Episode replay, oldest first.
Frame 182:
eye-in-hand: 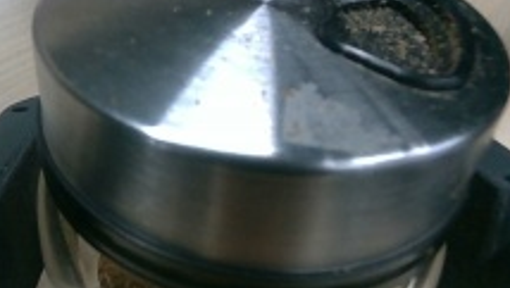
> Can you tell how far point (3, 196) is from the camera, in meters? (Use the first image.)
0.069 meters.
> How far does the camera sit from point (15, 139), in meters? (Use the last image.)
Its depth is about 0.082 meters.
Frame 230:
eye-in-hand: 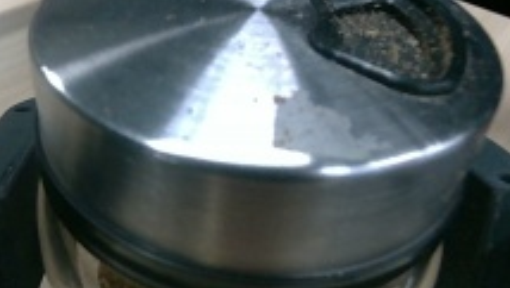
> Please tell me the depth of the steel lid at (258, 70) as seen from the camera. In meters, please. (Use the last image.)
0.068 meters or so.
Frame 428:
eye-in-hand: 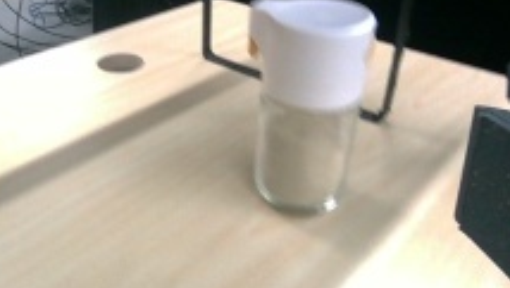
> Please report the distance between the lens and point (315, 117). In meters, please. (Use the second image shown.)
That's 0.064 meters.
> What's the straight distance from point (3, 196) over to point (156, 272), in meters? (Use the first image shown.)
Just about 0.025 meters.
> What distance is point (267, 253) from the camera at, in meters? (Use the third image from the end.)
Depth: 0.060 meters.
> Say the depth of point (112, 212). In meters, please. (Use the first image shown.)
I'd say 0.062 meters.
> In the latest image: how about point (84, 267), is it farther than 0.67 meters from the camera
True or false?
false
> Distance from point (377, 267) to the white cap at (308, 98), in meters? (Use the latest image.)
roughly 0.112 meters
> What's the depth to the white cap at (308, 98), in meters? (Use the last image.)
The depth is 0.309 meters.
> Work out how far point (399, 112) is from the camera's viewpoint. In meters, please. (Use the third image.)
Its depth is about 0.503 meters.
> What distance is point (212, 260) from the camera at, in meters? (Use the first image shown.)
Its depth is about 0.061 meters.
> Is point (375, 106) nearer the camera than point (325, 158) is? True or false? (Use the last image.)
false
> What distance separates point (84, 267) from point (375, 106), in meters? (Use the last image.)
Estimated: 0.315 meters.
